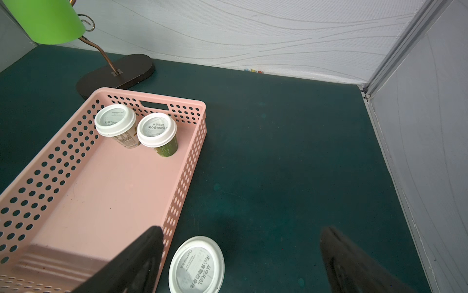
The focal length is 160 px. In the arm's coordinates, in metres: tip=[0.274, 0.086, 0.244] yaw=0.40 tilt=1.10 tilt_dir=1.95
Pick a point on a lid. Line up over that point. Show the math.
Lid: at (197, 264)
Where the gripper would land: (234, 260)
Gap right in the picture ≈ -0.049 m
Gap up in the picture ≈ -0.008 m
Picture right, in the arm's axes = (cos(yaw), sin(yaw)) = (cos(0.40), sin(0.40)) = (0.921, 0.389)
Picture up, in the arm's axes = (-sin(yaw), cos(yaw)) = (-0.389, 0.921)
Move = gap right * picture right + gap up * picture up = -0.049 * (0.921, 0.389) + (-0.008) * (-0.389, 0.921) = (-0.042, -0.026) m
Target = tip + move = (0.274, 0.086) + (-0.042, -0.026) = (0.232, 0.060) m
Distance to move = sqrt((-0.042)^2 + (-0.026)^2) = 0.049 m
Lined up before moving (within 0.02 m)? 0.049 >= 0.02, so no
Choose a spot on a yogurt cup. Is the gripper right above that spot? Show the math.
Yogurt cup: at (156, 127)
Where the gripper would land: (234, 260)
Gap right in the picture ≈ -0.164 m
Gap up in the picture ≈ 0.205 m
Picture right, in the arm's axes = (cos(yaw), sin(yaw)) = (cos(0.40), sin(0.40)) = (0.921, 0.389)
Picture up, in the arm's axes = (-sin(yaw), cos(yaw)) = (-0.389, 0.921)
Move = gap right * picture right + gap up * picture up = -0.164 * (0.921, 0.389) + 0.205 * (-0.389, 0.921) = (-0.231, 0.125) m
Target = tip + move = (0.274, 0.086) + (-0.231, 0.125) = (0.043, 0.211) m
Distance to move = sqrt((-0.231)^2 + 0.125^2) = 0.263 m
Lined up (within 0.02 m)? 0.263 >= 0.02, so no
